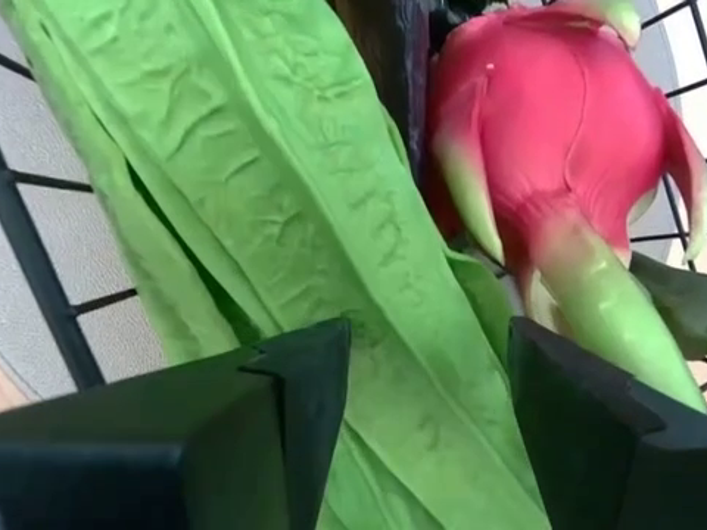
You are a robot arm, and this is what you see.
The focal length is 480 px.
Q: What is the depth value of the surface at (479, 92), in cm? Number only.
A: 14.6
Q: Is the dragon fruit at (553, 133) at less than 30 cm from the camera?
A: yes
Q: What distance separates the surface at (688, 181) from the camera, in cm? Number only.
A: 15.4
